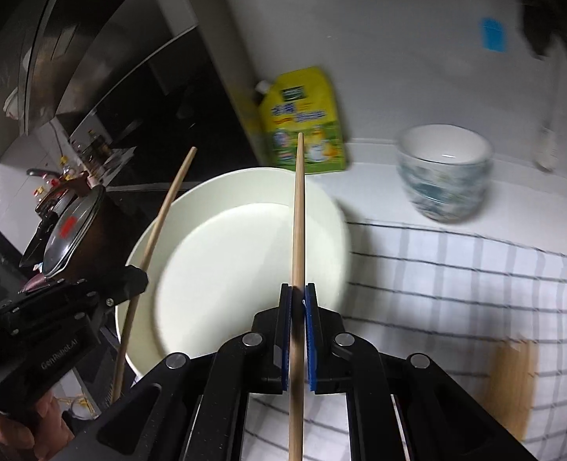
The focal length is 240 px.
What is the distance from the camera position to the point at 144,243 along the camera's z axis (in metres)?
0.31

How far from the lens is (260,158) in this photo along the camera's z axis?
1.278 feet

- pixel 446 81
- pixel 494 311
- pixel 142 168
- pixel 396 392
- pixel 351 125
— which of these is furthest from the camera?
pixel 142 168

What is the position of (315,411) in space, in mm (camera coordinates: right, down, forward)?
(28, 173, 182)

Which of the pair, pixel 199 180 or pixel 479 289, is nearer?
pixel 479 289

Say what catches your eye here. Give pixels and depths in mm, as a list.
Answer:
- checked cloth (472, 283): 202 mm
- dish (330, 213): 241 mm

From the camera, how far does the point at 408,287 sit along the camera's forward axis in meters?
0.23

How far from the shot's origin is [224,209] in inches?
14.38

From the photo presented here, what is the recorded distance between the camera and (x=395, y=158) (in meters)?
0.35

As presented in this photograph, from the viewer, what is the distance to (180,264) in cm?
32.9

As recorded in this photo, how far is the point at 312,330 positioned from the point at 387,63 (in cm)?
33.5

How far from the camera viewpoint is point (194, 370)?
0.07 m

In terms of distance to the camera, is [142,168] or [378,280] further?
[142,168]

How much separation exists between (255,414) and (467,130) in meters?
0.41

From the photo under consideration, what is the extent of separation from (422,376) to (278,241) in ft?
0.83

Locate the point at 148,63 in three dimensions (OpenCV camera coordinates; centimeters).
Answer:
(-22.8, -27.6, 28.2)

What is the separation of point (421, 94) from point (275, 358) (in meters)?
0.35

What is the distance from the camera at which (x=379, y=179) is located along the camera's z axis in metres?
0.35
